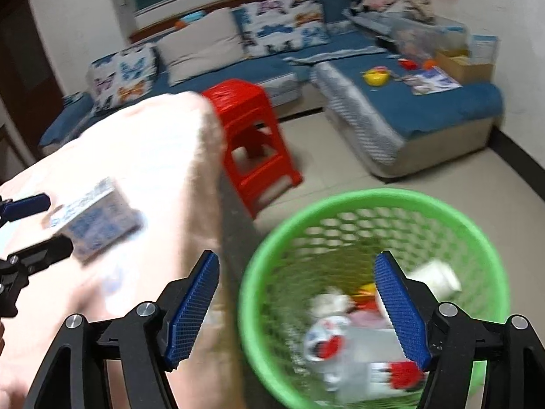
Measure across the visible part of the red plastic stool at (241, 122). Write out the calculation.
Physical size ≈ 50.4 cm
Endpoints: (224, 81), (270, 188)
Apparent size = √((270 − 224)² + (188 − 81)²) = 116 px
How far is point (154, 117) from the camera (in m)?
0.521
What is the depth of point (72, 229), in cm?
23.5
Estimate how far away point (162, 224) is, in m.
0.295
